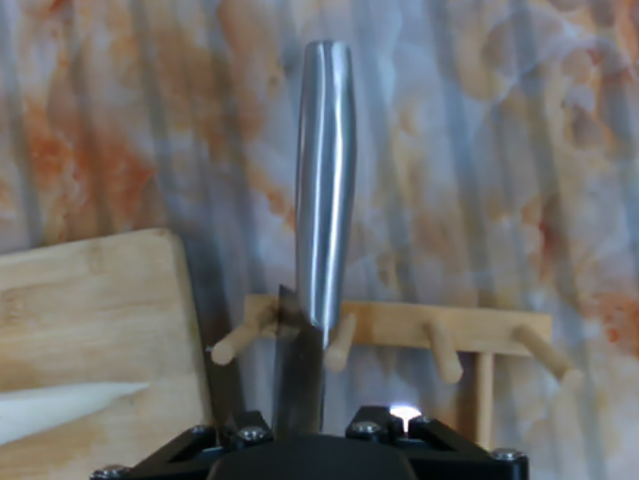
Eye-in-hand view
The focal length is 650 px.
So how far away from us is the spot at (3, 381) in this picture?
0.357 m
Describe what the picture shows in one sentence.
A gripper's view shows a metal-handled knife in front of a wooden peg rack, with a wooden cutting board holding a white, pointed object on the left, all over a marbled orange and white surface.
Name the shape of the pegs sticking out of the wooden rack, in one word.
Cylindrical
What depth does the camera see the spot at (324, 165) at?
0.263 m
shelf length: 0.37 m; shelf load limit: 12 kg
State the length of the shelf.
0.37 m
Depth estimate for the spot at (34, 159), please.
0.371 m
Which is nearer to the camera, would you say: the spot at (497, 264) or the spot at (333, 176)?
The spot at (333, 176)
